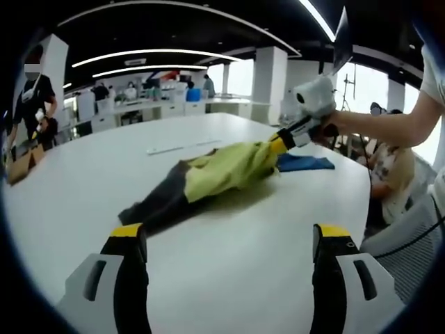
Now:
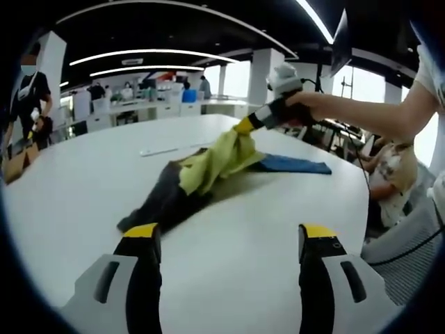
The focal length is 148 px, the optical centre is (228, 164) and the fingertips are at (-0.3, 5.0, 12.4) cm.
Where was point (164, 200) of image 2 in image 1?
[169, 197]
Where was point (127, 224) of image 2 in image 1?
[127, 217]
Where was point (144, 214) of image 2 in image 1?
[144, 209]
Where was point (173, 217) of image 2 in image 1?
[177, 214]
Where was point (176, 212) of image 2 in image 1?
[180, 208]
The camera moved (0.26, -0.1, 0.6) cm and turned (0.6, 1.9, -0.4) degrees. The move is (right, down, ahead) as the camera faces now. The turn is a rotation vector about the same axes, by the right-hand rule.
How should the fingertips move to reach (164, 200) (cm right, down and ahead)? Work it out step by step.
In image 1: (169, 197)
Lens distortion: small
With the camera's turn undone = (169, 197) rotated by (-0.6, -1.9, 0.4) degrees = (163, 199)
Shift in x = 163 − 164 = -1 px, too small to triangulate
Depth by eye ≈ 22.2 cm
Right of the camera ≈ -10.5 cm
Down from the camera ≈ 6.0 cm
Offset = (right, down, depth) − fingertips = (-10.5, 6.0, 22.2) − (-0.3, 5.0, 12.4) = (-10.2, 1.0, 9.8) cm
If I closed now, would that point be between the fingertips? no
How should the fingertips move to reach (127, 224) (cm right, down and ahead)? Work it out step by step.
In image 1: (127, 217)
Lens distortion: too large to triangulate
Depth by eye ≈ 17.5 cm
Right of the camera ≈ -15.6 cm
Down from the camera ≈ 9.3 cm
Offset = (right, down, depth) − fingertips = (-15.6, 9.3, 17.5) − (-0.3, 5.0, 12.4) = (-15.3, 4.3, 5.1) cm
If I closed now, would that point be between the fingertips? no
